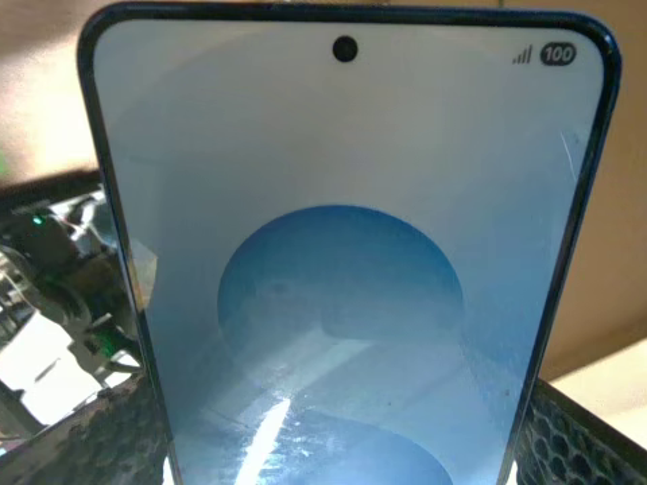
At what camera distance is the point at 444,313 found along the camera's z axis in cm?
7.4

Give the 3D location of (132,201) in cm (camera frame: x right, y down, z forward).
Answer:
(-3.0, -0.7, 7.1)

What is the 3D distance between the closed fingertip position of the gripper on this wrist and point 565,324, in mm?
907

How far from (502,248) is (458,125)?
21 mm

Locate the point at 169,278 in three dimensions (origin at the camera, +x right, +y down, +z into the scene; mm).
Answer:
(-26, 6, 76)

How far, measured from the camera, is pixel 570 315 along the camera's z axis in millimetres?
843

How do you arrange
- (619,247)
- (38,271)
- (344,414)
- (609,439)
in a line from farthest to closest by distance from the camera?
(619,247)
(38,271)
(344,414)
(609,439)

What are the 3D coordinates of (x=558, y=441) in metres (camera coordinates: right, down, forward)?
(0.042, 0.036, 0.075)

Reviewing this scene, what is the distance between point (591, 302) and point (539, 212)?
909 mm

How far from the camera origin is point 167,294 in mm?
78

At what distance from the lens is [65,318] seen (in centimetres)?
47.5

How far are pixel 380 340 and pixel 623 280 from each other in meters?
0.91

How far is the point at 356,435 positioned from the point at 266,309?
0.03 metres

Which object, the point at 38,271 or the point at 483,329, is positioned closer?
the point at 483,329

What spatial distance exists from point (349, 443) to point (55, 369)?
21.96 inches

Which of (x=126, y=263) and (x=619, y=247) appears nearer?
(x=126, y=263)

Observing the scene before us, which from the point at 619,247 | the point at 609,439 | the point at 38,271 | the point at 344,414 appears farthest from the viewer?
the point at 619,247

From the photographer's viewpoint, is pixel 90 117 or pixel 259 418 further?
pixel 259 418

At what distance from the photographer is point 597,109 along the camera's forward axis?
6.0 cm

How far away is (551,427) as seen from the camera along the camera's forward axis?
0.255 ft

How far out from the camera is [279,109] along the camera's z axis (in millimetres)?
64

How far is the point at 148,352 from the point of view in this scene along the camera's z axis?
0.08 metres

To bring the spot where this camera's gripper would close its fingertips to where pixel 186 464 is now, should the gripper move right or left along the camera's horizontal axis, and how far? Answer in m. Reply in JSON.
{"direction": "left", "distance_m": 0.034}

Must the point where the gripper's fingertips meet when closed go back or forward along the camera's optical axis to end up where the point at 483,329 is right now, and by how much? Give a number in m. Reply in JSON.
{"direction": "back", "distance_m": 0.020}

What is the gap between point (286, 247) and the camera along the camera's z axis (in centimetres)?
7.2

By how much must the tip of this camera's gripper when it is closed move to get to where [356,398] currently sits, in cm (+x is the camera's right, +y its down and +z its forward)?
(0.2, -0.4, -1.2)
